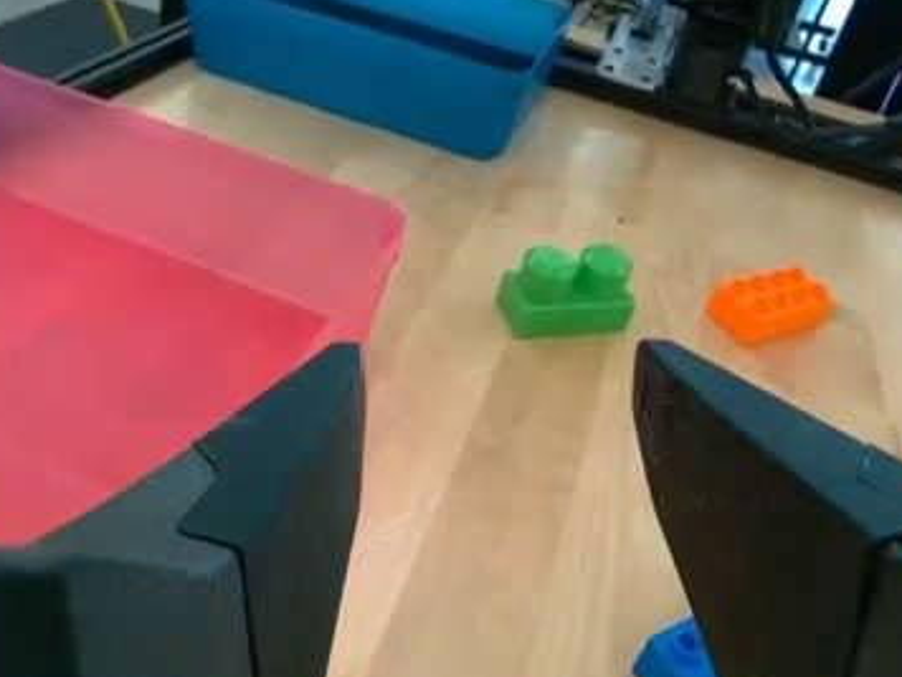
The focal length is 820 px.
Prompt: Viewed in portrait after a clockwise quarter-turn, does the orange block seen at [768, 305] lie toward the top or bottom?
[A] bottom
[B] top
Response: A

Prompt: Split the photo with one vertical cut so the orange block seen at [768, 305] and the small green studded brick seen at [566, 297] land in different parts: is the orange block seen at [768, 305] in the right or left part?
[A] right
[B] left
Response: A

